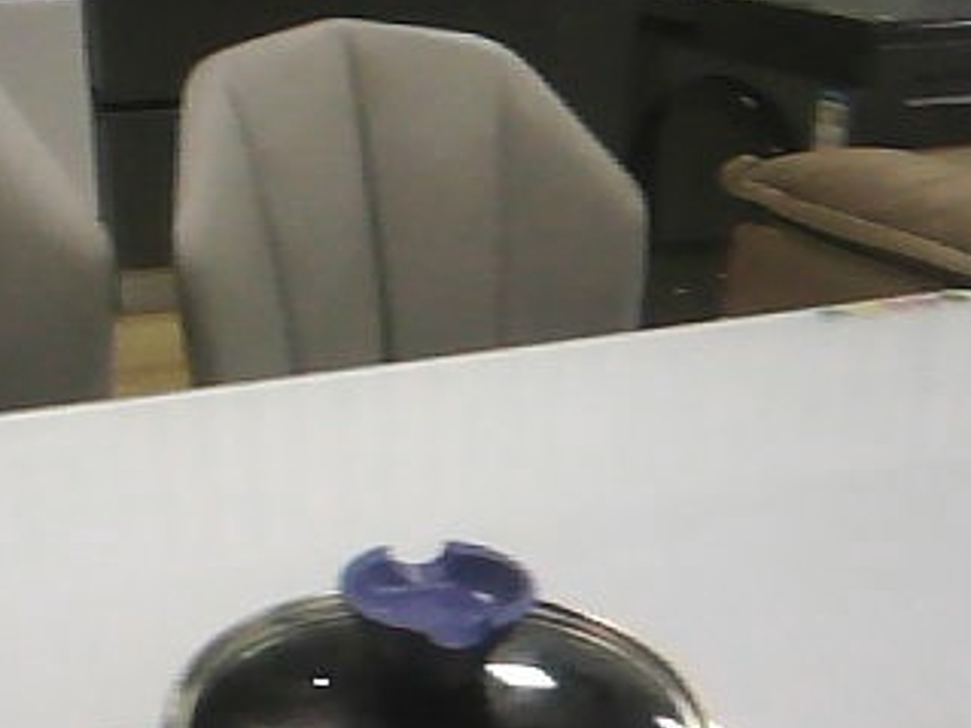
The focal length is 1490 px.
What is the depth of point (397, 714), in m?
0.461
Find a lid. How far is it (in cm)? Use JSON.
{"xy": [439, 656], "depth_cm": 43.6}
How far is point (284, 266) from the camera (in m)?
1.437
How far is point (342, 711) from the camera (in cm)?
47.2
